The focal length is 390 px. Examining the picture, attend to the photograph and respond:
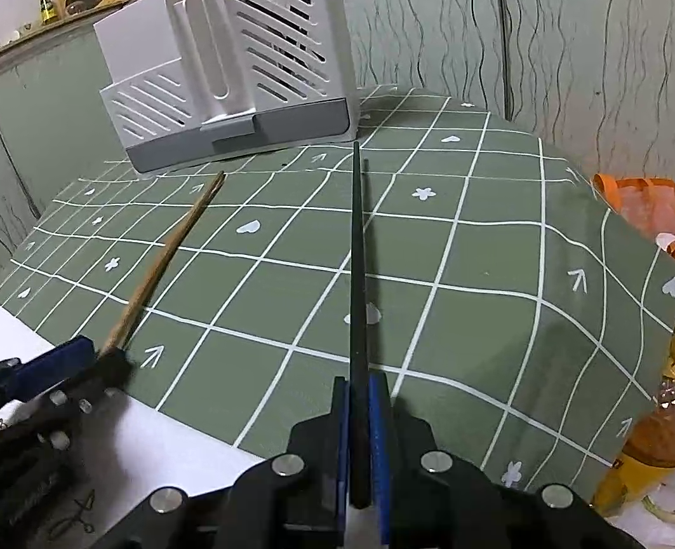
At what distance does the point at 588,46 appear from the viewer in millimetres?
478

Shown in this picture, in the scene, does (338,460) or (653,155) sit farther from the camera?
(653,155)

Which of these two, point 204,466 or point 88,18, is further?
point 88,18

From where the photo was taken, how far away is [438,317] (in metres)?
0.159

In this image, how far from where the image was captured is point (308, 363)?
0.510ft

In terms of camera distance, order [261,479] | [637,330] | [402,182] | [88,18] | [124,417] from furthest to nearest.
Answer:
[88,18] → [402,182] → [637,330] → [124,417] → [261,479]

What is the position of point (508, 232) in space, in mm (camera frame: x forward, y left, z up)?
(189, -89, 23)

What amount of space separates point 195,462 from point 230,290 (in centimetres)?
9.6

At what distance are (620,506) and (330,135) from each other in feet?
1.815

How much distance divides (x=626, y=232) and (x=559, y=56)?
514mm

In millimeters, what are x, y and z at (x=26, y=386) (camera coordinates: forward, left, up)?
(113, 123, -41)

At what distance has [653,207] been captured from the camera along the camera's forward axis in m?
0.499

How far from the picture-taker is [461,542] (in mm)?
53

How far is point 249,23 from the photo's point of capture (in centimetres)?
26.2

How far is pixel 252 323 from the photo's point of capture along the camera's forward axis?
0.179m

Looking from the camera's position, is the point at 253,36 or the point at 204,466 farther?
the point at 253,36

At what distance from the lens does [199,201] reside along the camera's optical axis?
0.282m

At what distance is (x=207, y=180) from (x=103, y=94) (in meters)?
0.157

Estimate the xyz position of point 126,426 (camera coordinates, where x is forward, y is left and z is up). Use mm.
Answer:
(146, 95, -66)

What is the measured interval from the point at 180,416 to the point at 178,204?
0.202 metres

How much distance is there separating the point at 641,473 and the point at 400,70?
74.8 cm

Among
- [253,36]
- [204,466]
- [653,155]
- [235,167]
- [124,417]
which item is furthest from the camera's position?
[653,155]

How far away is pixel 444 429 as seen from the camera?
126mm
